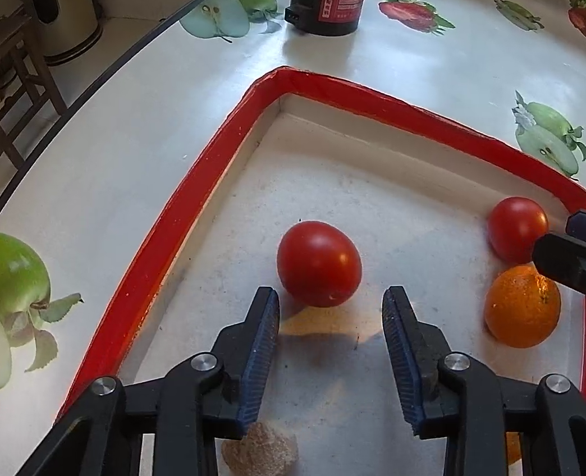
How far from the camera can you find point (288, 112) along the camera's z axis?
0.603 ft

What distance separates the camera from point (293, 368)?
0.423 feet

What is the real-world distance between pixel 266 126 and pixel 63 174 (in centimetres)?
11.1

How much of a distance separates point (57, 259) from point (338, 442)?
14.4cm

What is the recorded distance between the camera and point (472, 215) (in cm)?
16.4

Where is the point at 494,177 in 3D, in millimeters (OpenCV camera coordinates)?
(110, -32, 165)

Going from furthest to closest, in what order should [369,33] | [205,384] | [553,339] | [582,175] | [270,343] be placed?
[369,33] → [582,175] → [553,339] → [270,343] → [205,384]

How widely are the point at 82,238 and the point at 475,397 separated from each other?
16.4cm

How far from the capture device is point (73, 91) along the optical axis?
123.3cm

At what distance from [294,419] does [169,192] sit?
0.116m

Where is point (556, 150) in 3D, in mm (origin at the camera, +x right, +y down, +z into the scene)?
(196, -62, 197)

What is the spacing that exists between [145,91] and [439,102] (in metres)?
0.188

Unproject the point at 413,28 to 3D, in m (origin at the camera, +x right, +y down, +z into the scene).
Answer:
(0.103, -0.183, 0.250)

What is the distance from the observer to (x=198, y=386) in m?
0.074

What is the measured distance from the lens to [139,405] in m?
0.072

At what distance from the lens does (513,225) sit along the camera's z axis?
136mm

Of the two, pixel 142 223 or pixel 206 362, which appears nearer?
pixel 206 362

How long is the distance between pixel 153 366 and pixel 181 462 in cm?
8.2

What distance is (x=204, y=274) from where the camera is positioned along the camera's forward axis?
0.472 ft

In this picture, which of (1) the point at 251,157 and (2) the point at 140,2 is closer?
(1) the point at 251,157

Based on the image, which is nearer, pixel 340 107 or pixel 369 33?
pixel 340 107

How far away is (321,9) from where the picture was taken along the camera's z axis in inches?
8.29

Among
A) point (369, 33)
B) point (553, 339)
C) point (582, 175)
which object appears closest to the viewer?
point (553, 339)
